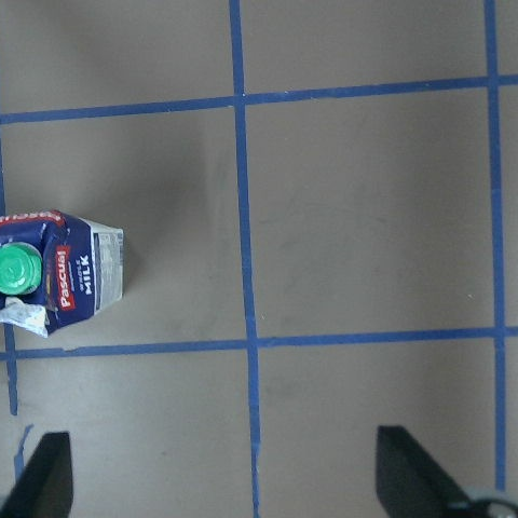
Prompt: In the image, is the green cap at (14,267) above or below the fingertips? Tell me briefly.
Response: The green cap at (14,267) appears above the fingertips in the image.

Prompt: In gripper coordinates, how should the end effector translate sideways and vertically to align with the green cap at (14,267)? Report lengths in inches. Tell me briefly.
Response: Move 4.6 inches to the left and 1.6 inches up.

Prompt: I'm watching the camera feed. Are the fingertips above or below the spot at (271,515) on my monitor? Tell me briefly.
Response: In the picture, the fingertips are above the spot at (271,515).

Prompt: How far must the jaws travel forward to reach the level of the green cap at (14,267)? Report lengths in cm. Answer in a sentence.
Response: To be level with the green cap at (14,267), the gripper must still advance 15.1 centimeters.

